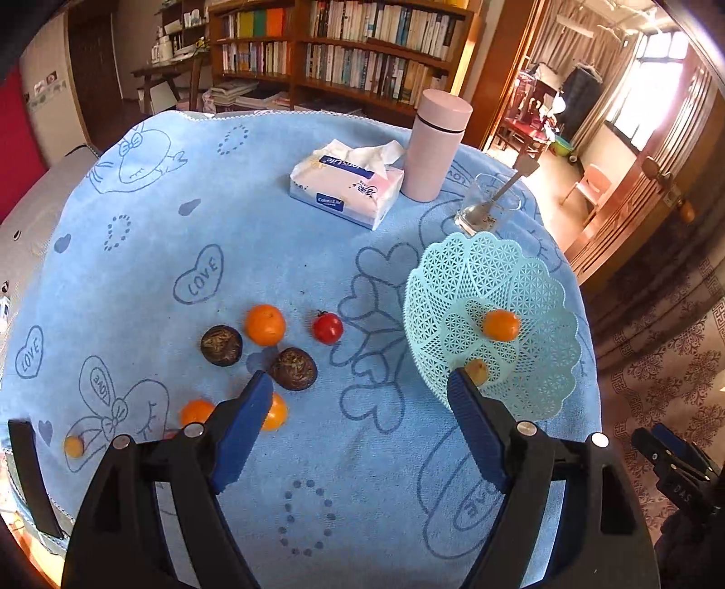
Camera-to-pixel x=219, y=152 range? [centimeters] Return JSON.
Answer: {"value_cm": 38.5}
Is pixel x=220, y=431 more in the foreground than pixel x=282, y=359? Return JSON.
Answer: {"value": true}
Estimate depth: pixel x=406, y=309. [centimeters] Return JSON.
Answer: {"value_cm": 23.6}
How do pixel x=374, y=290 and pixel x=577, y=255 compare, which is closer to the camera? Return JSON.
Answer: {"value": "pixel x=374, y=290"}
